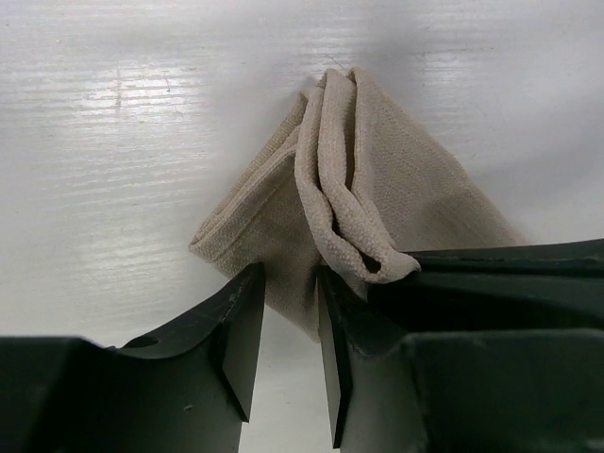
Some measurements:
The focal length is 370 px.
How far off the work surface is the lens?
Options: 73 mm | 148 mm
148 mm
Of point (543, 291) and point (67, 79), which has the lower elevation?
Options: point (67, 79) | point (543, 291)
point (67, 79)
